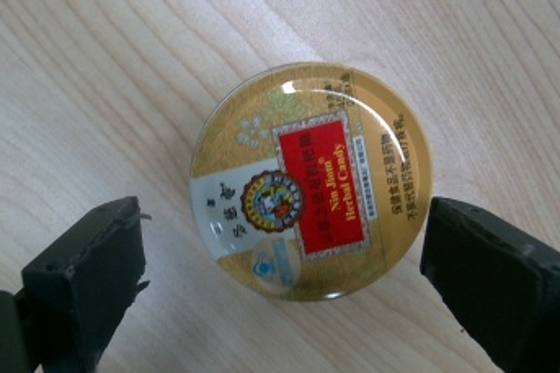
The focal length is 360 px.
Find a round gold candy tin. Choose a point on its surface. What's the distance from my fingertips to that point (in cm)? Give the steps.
Where the fingertips would meet: at (282, 216), depth: about 11.2 cm
Round gold candy tin: at (311, 175), depth: about 9.9 cm
Ahead = object depth - fingertip depth = 9.9 - 11.2 = -1.3 cm
Right of the fingertips: about 0.7 cm
Down from the fingertips: about -1.2 cm
Straight-line distance = sqrt(ahead^2 + right^2 + down^2) = sqrt((-1.3)^2 + 0.7^2 + (-1.2)^2) = 1.9 cm
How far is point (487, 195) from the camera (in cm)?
12.7
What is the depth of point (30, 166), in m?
0.119
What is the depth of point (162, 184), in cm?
12.2
